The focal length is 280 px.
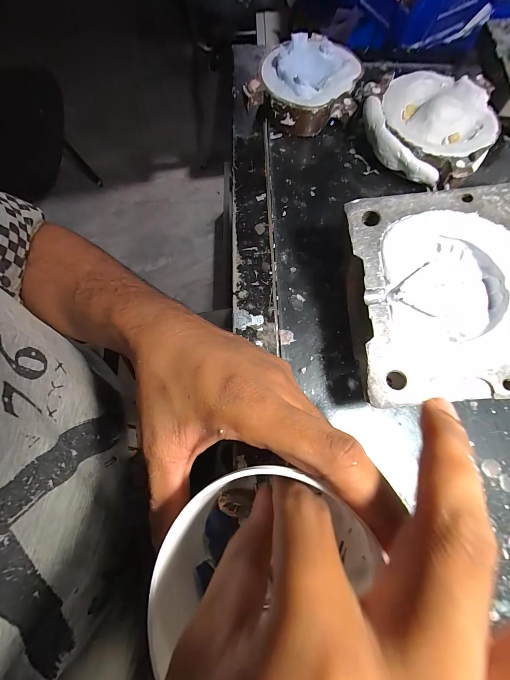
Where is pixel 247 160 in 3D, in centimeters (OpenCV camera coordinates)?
(-0.6, -16.4, 26.0)

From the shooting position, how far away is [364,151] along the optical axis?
0.848ft

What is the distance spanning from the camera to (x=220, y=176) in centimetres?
126.1

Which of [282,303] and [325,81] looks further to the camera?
[325,81]

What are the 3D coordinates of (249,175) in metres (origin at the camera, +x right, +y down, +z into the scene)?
(-0.005, -0.147, 0.254)

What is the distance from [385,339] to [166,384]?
0.401ft

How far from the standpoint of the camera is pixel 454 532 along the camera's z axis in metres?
0.07

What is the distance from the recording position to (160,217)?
128.2 centimetres

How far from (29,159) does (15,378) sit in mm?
1355

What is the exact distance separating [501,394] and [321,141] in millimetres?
258

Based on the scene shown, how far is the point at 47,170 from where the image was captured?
3.680ft

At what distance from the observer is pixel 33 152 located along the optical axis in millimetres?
1053

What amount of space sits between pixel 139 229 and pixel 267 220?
1.24 m

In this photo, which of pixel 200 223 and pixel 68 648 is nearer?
pixel 68 648

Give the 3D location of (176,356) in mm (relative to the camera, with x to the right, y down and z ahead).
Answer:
(-40, 8, 146)

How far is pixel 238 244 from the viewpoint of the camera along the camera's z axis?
9.11 inches

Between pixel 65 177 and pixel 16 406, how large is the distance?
141.0 cm

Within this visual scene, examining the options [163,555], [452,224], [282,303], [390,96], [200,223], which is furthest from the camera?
[200,223]

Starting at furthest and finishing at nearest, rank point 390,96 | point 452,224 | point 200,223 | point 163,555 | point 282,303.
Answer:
point 200,223, point 390,96, point 282,303, point 452,224, point 163,555

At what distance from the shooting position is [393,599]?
0.242ft

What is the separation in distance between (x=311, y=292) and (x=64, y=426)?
217mm

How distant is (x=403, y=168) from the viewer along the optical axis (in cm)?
24.1

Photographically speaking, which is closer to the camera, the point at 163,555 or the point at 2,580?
the point at 163,555
